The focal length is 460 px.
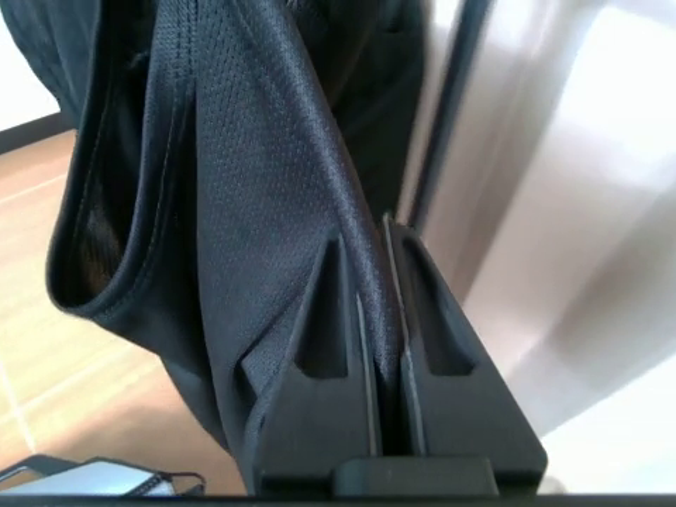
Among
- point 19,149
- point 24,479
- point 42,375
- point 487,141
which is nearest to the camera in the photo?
point 487,141

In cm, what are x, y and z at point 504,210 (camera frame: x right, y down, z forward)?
(23.2, -6.0, 63.3)

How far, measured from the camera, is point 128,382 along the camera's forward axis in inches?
45.46

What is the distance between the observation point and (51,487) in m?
0.792

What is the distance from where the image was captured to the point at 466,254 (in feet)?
2.517

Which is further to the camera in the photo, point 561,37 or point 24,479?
point 24,479

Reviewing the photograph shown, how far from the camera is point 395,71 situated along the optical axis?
1.824ft

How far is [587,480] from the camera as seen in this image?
2.593 feet

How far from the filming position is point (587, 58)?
43.0 cm

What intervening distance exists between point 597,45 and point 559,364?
49.1 centimetres

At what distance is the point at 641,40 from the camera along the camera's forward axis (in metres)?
0.396

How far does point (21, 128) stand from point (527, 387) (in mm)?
1754

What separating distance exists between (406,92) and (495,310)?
412 mm

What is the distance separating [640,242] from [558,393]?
33.5cm

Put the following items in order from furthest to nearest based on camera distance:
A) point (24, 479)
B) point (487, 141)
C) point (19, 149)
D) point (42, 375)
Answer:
point (19, 149) → point (42, 375) → point (24, 479) → point (487, 141)

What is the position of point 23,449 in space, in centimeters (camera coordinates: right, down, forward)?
(-73.3, 45.8, 103.8)

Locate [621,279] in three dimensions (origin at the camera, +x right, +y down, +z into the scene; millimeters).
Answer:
(350, 32, 559)

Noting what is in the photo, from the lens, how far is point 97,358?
1186 mm

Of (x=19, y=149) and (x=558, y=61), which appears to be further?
(x=19, y=149)

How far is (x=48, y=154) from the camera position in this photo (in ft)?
5.300

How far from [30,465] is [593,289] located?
1.031 meters

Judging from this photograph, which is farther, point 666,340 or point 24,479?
point 24,479

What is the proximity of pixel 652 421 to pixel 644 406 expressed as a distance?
26 mm
